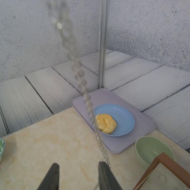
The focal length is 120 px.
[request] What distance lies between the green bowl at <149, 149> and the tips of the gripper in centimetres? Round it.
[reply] 43 cm
